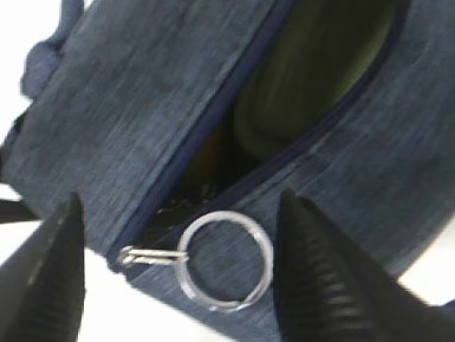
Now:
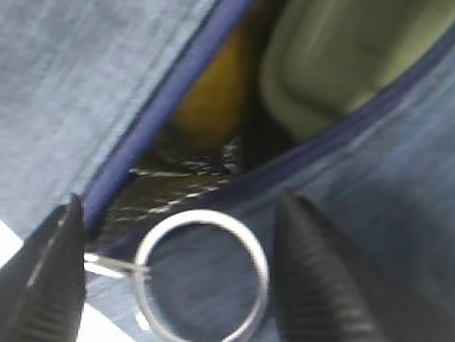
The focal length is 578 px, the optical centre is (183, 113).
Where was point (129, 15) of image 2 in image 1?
[173, 84]
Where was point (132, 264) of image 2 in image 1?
[176, 252]
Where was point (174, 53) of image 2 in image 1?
[202, 106]
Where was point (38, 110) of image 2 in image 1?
[108, 150]
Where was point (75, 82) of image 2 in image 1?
[135, 129]
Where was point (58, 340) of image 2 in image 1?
on the gripper
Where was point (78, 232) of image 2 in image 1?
on the gripper
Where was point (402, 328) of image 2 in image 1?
on the gripper
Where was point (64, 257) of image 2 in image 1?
on the gripper
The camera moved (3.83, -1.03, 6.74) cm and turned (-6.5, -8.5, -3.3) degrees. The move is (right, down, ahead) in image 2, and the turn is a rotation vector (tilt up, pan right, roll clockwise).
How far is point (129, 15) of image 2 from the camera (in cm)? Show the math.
Match in image 1: (173, 84)
Lens distortion: small
Corrected for the turn = (173, 84) rotated by (6.5, 8.5, 3.3) degrees = (263, 19)
Disparity in x = 263 - 129 = 134 px
Pixels from centre = 263 - 183 = 80 px
Depth = (focal length * move right - pixels from centre * move ahead) / disparity = (578 * 3.83 - 80 * 6.74) / 134 = (2213.74 - 539.2) / 134 = 1674.54 / 134 = 12.5 cm
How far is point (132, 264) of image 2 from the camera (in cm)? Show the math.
Match in image 1: (176, 252)
Lens distortion: small
Corrected for the turn = (176, 252) rotated by (6.5, 8.5, 3.3) degrees = (255, 187)
Disparity in x = 255 - 132 = 123 px
Pixels from centre = 255 - 183 = 72 px
Depth = (focal length * move right - pixels from centre * move ahead) / disparity = (578 * 3.83 - 72 * 6.74) / 123 = (2213.74 - 485.28) / 123 = 1728.46 / 123 = 14.1 cm
